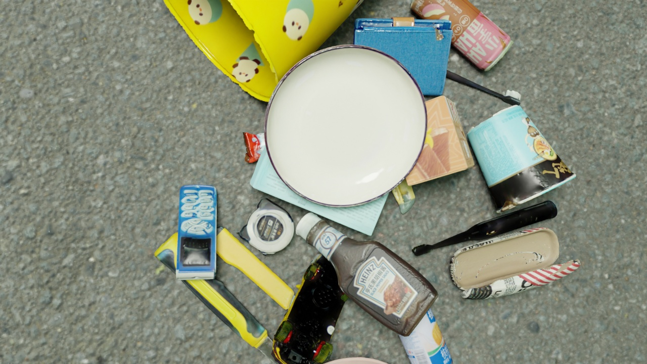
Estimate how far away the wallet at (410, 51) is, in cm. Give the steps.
Opposite edges: (353, 43), (450, 43)
True size ≈ 13.4 cm
Apparent size = 450 − 353 = 97 px
Focal length ≈ 460 px
Depth = focal length × true size / apparent size = 460 × 13.4 / 97 = 63.5 cm
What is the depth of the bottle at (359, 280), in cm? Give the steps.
Opposite edges: (300, 220), (424, 315)
True size ≈ 20.0 cm
Apparent size = √((424 − 300)² + (315 − 220)²) = 156 px
Depth = focal length × true size / apparent size = 460 × 20.0 / 156 = 59.0 cm
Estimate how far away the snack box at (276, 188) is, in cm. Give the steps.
Opposite edges: (255, 166), (380, 215)
True size ≈ 17.7 cm
Apparent size = √((380 − 255)² + (215 − 166)²) = 134 px
Depth = focal length × true size / apparent size = 460 × 17.7 / 134 = 60.8 cm
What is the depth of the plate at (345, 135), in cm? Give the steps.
Opposite edges: (343, 45), (343, 207)
True size ≈ 19.2 cm
Apparent size = 207 − 45 = 162 px
Depth = focal length × true size / apparent size = 460 × 19.2 / 162 = 54.5 cm
